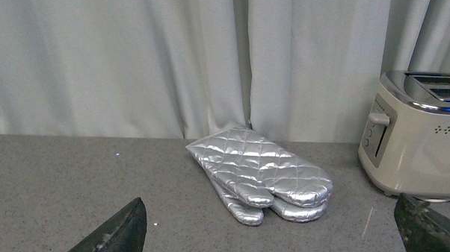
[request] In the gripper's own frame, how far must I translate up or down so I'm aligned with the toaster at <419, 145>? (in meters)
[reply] down 0.156 m
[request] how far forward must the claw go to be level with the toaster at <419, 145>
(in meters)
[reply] 0.322 m
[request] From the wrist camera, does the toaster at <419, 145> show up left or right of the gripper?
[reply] right
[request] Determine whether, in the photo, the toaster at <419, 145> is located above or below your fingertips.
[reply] above
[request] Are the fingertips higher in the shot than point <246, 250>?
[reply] yes
